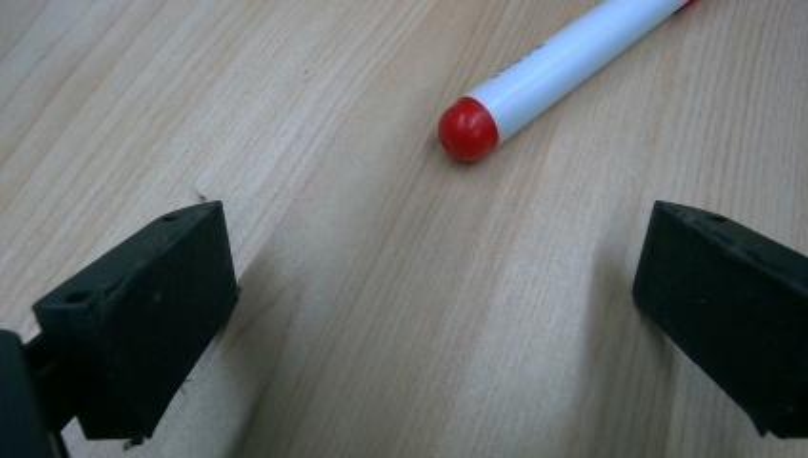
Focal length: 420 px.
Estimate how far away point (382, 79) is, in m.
0.119
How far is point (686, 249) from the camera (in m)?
0.071
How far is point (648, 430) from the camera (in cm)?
8.5
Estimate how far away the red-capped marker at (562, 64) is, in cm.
10.5
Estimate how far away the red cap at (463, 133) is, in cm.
9.9
